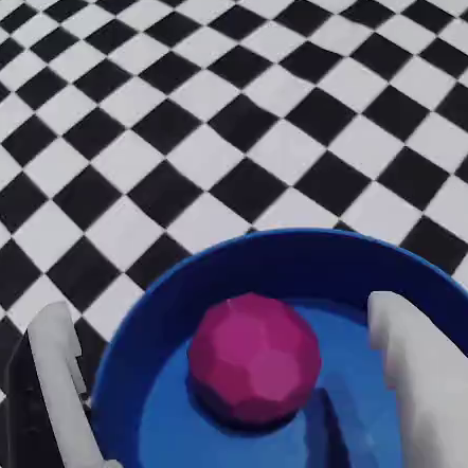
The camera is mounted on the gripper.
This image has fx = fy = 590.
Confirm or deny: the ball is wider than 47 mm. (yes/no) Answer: no
